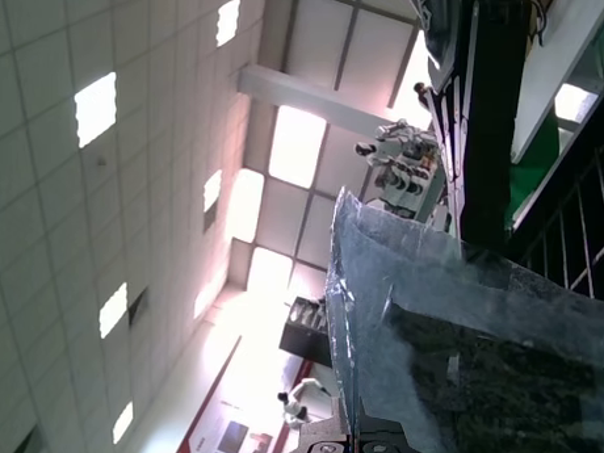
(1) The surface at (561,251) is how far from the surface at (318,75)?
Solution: About 8.08 meters.
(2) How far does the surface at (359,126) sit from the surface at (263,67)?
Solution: About 1.78 meters.
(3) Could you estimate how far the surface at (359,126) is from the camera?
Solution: About 7.74 meters.
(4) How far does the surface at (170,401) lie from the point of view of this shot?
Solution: About 8.88 meters.
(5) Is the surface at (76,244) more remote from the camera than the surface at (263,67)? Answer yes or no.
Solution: No.
